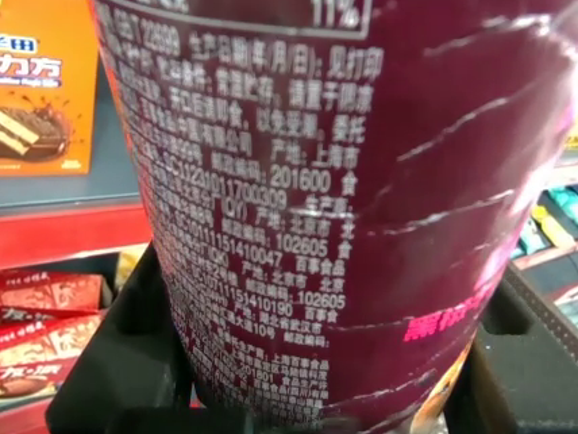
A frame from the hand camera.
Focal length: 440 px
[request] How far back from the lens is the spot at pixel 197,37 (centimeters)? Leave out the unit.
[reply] 4.2
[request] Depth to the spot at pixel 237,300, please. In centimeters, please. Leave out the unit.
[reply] 6.1
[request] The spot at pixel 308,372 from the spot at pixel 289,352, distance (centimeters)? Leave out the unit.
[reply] 0.5
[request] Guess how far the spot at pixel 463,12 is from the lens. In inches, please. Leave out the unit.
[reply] 1.5
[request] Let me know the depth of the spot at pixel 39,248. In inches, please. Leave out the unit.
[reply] 12.6
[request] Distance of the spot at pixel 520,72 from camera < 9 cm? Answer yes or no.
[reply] Yes.
